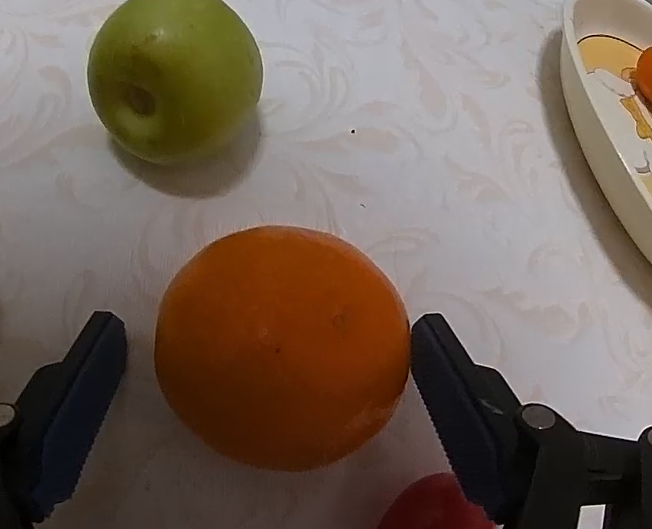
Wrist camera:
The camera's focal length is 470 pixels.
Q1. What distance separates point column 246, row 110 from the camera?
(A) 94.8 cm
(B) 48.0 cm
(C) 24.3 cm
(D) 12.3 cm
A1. D

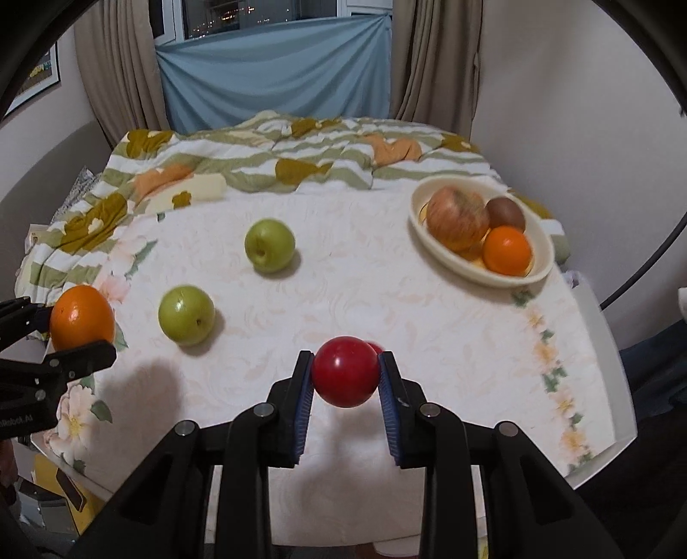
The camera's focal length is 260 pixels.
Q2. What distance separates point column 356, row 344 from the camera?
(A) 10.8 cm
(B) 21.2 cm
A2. A

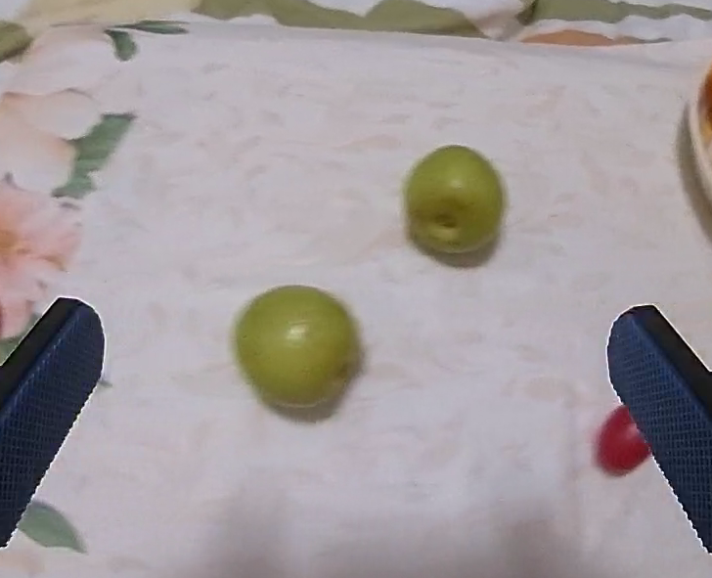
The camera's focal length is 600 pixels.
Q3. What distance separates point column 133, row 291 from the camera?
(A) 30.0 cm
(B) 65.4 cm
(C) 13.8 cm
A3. A

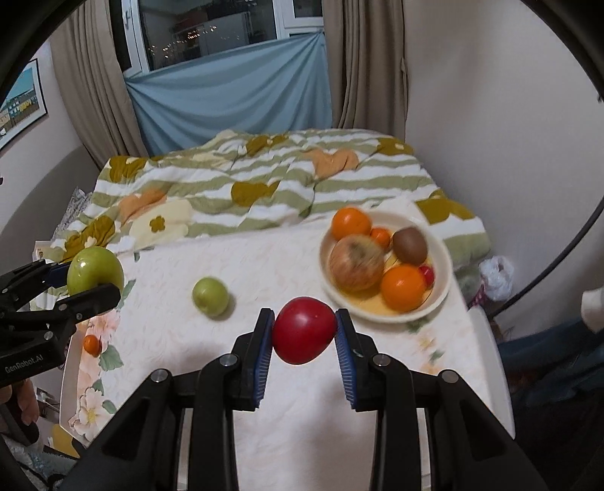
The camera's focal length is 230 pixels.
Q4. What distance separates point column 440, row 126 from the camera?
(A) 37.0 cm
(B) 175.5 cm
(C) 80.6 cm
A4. C

